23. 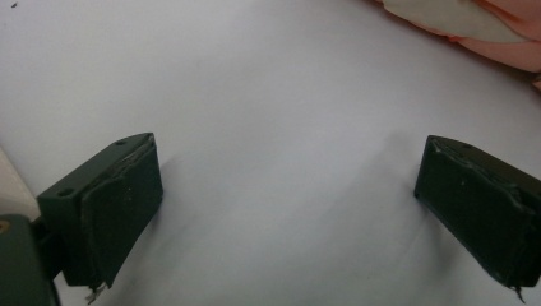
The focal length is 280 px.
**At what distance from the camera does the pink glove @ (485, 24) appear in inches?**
4.5 inches.

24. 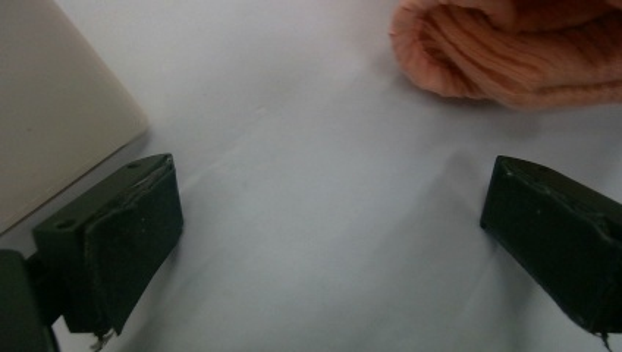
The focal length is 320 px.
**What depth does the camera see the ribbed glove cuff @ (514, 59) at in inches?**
3.8 inches.

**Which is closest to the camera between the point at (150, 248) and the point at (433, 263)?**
The point at (150, 248).

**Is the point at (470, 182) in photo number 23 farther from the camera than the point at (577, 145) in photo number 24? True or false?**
False.

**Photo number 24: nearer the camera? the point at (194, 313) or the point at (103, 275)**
The point at (103, 275).

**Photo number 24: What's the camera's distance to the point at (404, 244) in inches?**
3.8 inches.

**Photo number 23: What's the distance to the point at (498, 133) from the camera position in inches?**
4.0 inches.

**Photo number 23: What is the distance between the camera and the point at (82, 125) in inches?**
3.8 inches.

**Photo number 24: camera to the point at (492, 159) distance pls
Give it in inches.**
4.3 inches.

